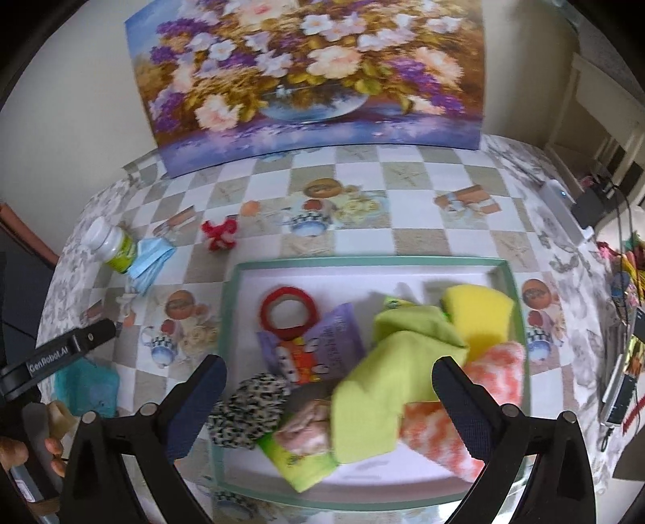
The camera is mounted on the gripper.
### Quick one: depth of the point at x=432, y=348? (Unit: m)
approximately 0.157 meters

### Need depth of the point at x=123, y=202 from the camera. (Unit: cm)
approximately 41.0 centimeters

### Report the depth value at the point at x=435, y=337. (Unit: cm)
approximately 17.5 centimeters

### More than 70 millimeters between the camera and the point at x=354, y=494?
yes

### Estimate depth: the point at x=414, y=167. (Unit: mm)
approximately 312 millimeters

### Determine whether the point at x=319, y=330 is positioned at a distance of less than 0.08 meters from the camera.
no

